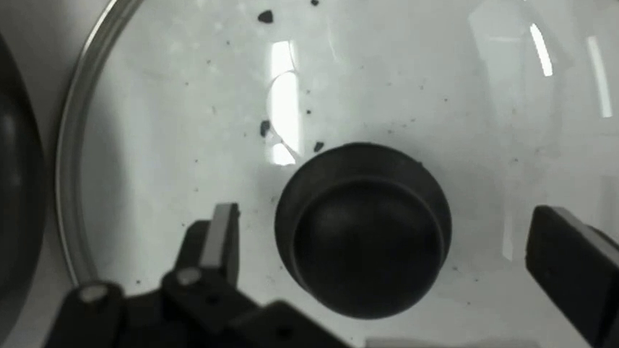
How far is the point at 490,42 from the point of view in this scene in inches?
7.91

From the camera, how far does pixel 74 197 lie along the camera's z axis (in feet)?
0.752

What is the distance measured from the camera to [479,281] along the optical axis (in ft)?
0.721

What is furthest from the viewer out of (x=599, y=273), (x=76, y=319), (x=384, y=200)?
(x=384, y=200)

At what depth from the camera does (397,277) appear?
164 mm

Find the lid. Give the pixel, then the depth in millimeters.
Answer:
[396,32], 204 millimeters

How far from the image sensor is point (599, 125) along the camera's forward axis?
20.1 centimetres

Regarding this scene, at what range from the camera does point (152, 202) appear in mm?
227

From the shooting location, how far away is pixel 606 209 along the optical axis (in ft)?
0.678

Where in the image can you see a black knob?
(368, 249)

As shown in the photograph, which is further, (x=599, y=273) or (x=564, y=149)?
(x=564, y=149)

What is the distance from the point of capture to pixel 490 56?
20.2 cm

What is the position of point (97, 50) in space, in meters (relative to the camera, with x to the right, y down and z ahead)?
(-0.088, -0.051, 0.214)

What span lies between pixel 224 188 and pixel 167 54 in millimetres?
60

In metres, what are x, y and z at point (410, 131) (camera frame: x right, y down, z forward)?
(0.040, -0.017, 0.211)

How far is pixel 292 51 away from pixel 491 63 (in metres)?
0.075

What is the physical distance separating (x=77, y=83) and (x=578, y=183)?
0.668 feet

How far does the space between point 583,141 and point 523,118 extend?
0.023 metres

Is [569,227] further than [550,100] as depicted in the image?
No
